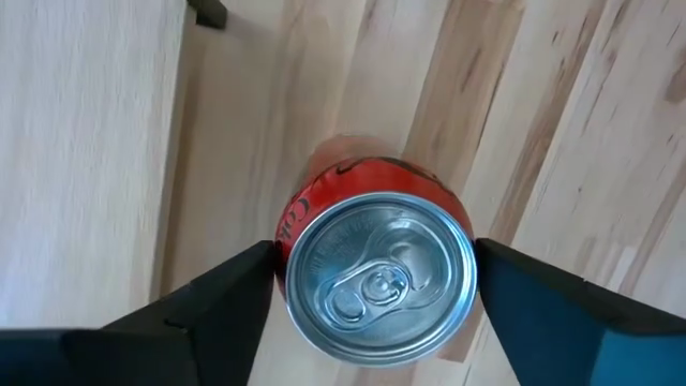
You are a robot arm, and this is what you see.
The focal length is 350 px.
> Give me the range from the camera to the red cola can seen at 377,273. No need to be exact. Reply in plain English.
Relative to the camera, the red cola can seen at 377,273 sits at a depth of 10 centimeters.
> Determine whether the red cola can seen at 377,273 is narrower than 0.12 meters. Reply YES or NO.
YES
